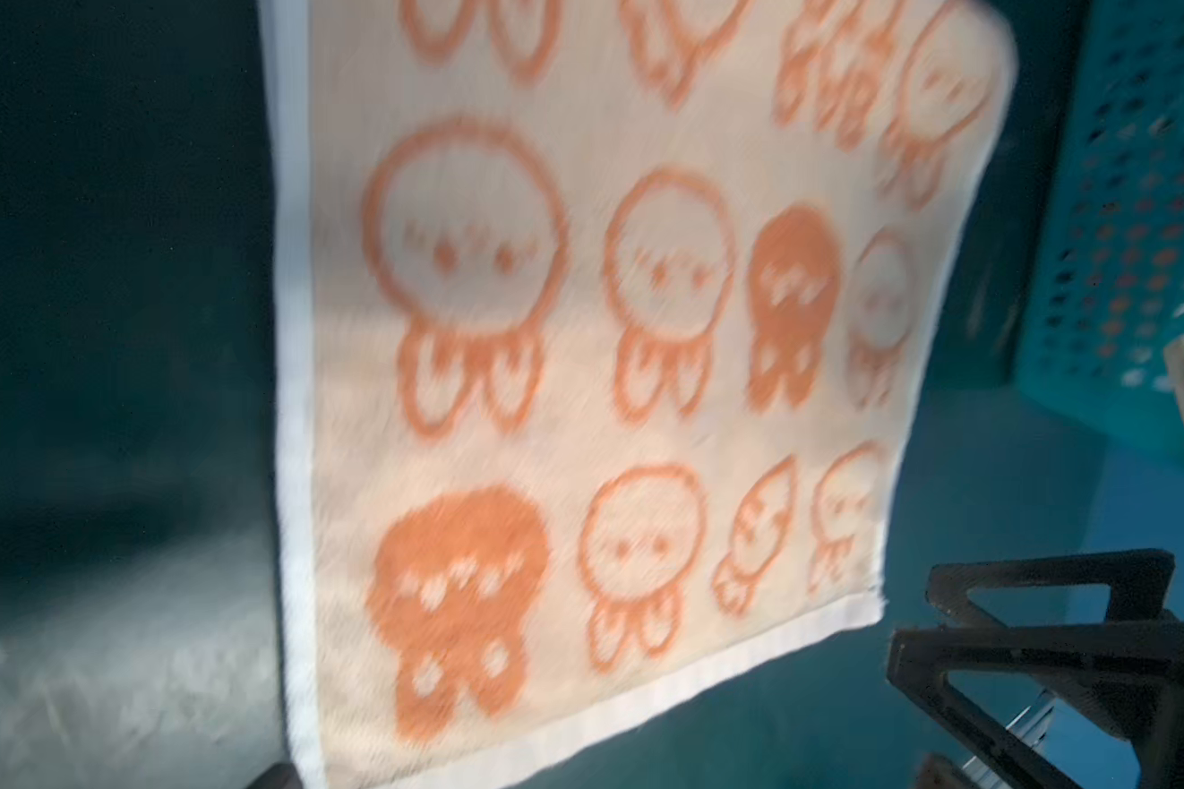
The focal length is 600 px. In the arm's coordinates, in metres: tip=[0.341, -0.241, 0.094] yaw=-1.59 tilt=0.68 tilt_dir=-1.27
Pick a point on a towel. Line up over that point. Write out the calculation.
Towel: at (639, 90)
Spot straight below the gripper: (426, 554)
Offset right in the picture ≈ 0.061 m
Offset up in the picture ≈ 0.104 m
Picture right, in the arm's axes = (cos(yaw), sin(yaw)) = (cos(-1.59), sin(-1.59)) = (-0.019, -1.000)
Picture up, in the arm's axes = (-sin(yaw), cos(yaw)) = (1.000, -0.019)
Move = offset right · picture right + offset up · picture up = 0.061 · (-0.019, -1.000) + 0.104 · (1.000, -0.019) = (0.103, -0.063) m
Target = tip + move = (0.341, -0.241) + (0.103, -0.063) = (0.444, -0.304) m
Distance to move = √(0.103² + (-0.063)²) = 0.121 m
Lined up before moving (within 0.02 m)? 0.121 ≥ 0.02, so no
